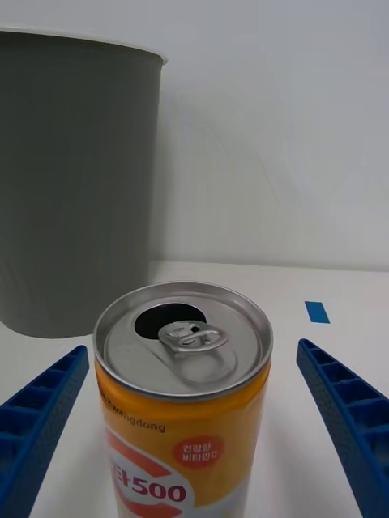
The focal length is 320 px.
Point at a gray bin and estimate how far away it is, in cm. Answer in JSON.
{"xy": [73, 187], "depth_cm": 22.9}
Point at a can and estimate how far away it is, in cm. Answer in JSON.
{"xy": [183, 405], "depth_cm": 7.2}
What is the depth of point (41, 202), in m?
0.227
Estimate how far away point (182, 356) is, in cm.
8.4
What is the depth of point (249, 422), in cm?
8.6
